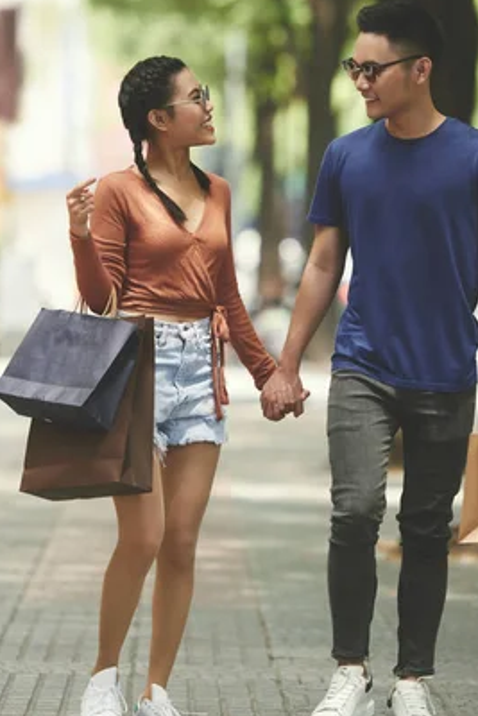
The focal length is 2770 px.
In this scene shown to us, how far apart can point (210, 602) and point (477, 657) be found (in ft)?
6.25

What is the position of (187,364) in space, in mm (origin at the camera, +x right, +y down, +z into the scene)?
(-139, 17, 7428)

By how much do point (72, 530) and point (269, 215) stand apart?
3046cm

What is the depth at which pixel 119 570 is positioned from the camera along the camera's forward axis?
7.46 m

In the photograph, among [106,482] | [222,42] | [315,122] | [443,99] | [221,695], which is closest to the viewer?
[106,482]

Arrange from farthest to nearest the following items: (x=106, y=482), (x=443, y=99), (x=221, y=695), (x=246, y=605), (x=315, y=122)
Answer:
(x=315, y=122) → (x=443, y=99) → (x=246, y=605) → (x=221, y=695) → (x=106, y=482)

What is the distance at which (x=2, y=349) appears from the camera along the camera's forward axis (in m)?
38.6

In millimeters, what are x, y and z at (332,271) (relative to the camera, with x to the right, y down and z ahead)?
(256, -238, 7605)

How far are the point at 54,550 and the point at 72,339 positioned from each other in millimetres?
5909

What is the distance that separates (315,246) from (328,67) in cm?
2562

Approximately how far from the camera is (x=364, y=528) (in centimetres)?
744

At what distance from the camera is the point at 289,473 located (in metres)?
18.2

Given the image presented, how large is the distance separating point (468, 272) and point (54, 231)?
222 ft

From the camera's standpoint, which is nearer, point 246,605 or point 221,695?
point 221,695

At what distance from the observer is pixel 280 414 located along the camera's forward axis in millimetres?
7395

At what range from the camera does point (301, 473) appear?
1825 centimetres

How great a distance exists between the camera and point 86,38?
65255mm

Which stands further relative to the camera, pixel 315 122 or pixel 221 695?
pixel 315 122

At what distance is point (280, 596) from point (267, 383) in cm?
389

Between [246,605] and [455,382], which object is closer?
[455,382]

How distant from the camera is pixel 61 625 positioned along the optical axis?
10.2 metres

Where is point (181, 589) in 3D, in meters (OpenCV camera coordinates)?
(-0.16, 0.63, 7.56)

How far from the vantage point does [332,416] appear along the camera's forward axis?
24.6ft
